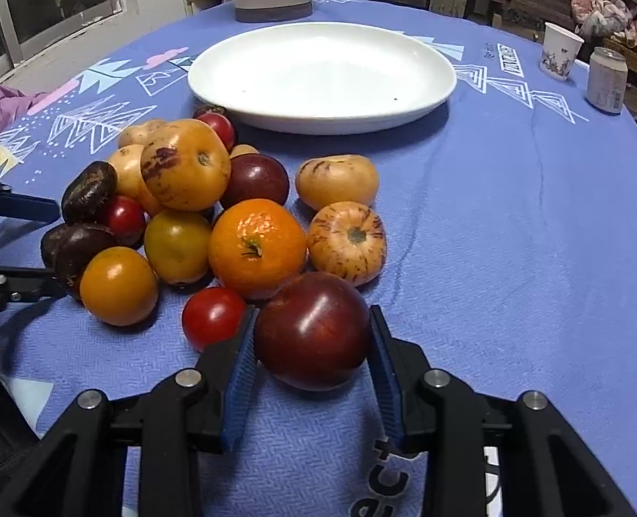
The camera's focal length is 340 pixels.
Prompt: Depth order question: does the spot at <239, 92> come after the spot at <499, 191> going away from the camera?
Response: yes

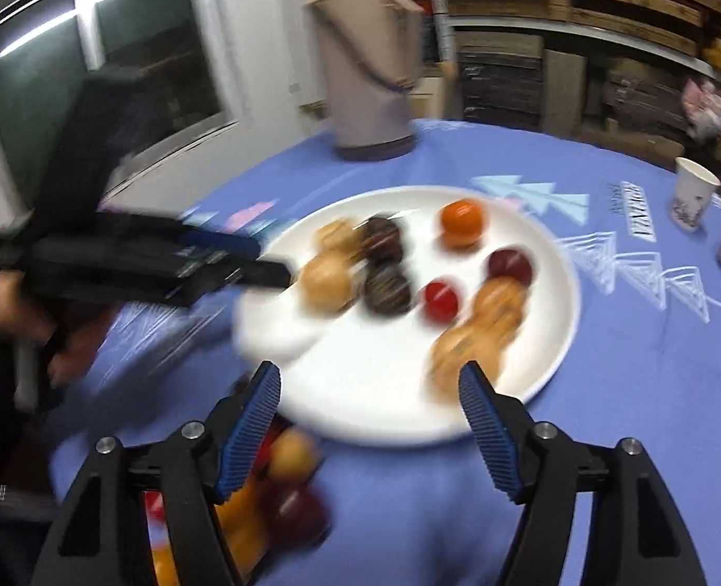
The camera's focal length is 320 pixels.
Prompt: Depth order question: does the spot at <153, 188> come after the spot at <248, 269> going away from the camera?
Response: yes

